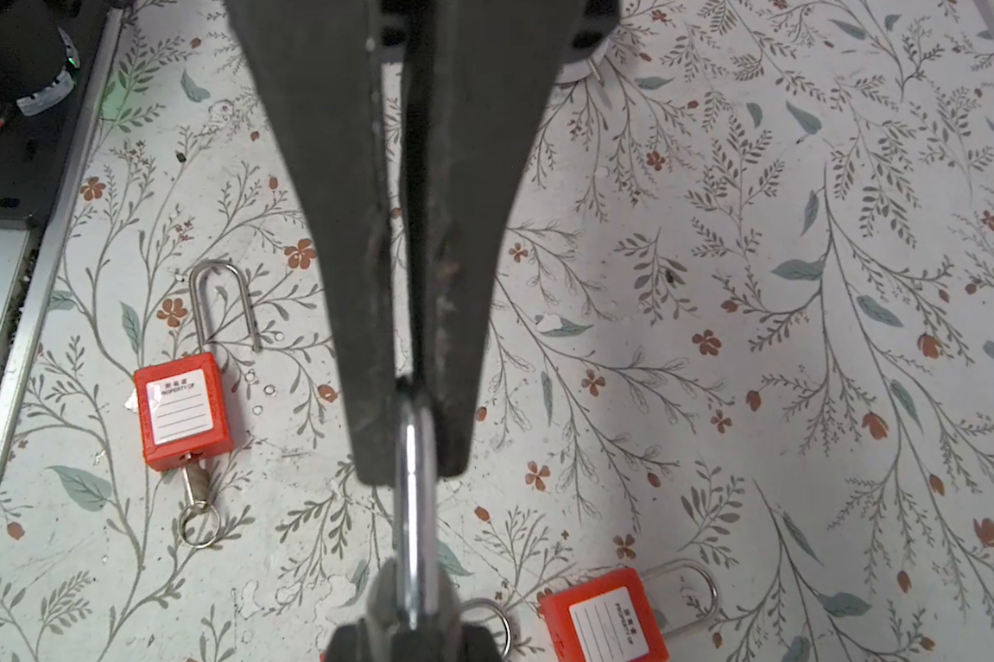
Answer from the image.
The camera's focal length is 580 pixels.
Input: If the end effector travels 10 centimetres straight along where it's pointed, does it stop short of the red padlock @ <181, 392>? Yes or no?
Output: yes
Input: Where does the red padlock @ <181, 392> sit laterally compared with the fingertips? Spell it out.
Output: left eleven centimetres
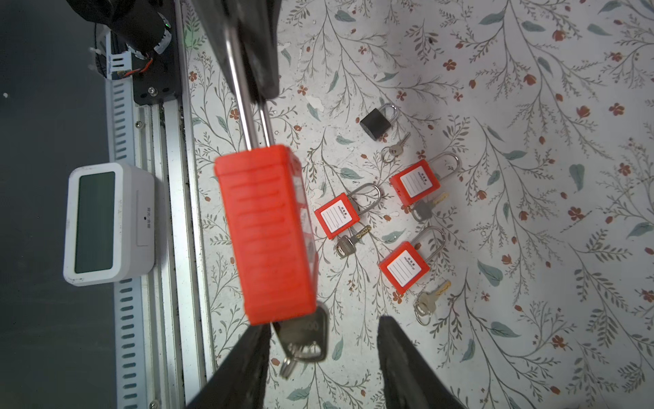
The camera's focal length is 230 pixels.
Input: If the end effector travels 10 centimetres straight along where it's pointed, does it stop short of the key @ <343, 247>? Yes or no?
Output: yes
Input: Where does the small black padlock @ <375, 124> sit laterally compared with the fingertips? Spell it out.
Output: right seven centimetres
